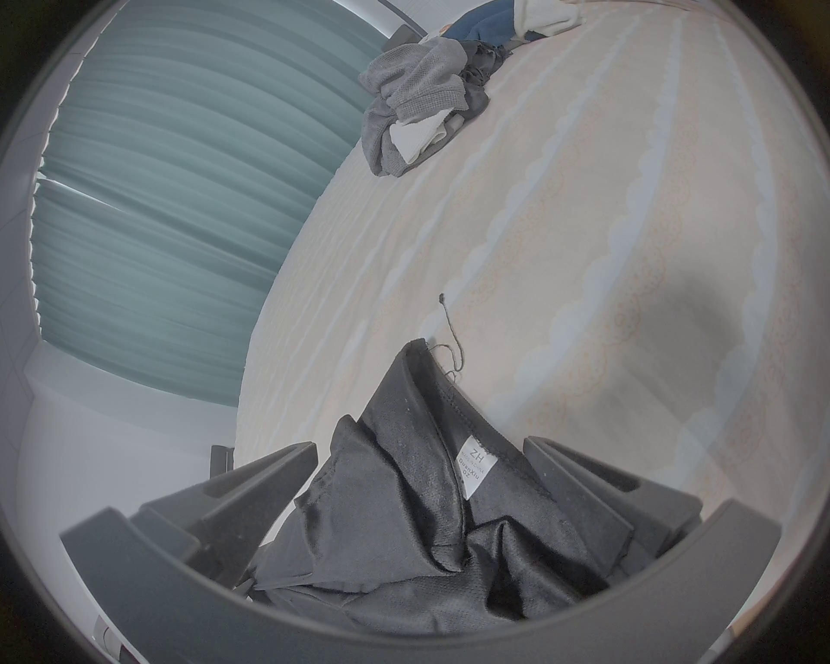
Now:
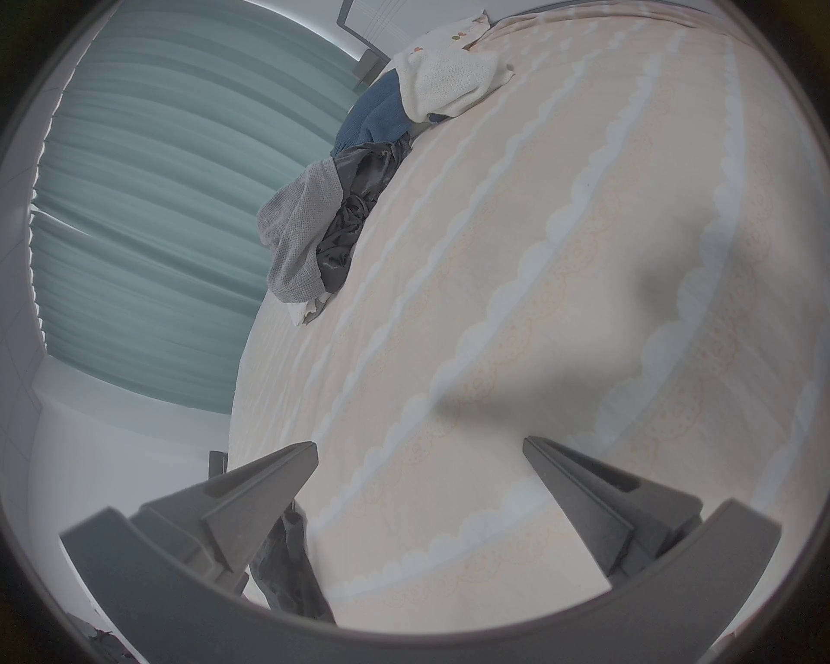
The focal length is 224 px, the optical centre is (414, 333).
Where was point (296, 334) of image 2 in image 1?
[391, 190]
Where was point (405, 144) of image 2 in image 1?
[504, 51]
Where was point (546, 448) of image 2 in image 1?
on the gripper
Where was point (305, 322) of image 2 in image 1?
[416, 163]
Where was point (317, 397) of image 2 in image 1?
[495, 169]
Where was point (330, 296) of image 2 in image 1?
[463, 122]
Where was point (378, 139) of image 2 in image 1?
[485, 40]
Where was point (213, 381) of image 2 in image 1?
[216, 367]
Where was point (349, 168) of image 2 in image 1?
[469, 47]
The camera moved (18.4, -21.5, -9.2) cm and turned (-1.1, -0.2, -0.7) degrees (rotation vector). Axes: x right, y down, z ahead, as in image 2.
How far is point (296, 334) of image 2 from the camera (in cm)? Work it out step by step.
Same point in image 1: (391, 190)
Lens distortion: too large to triangulate
Depth ~ 38.1 cm
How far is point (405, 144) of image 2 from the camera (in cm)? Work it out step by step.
Same point in image 1: (504, 51)
Lens distortion: too large to triangulate
Depth ~ 28.8 cm
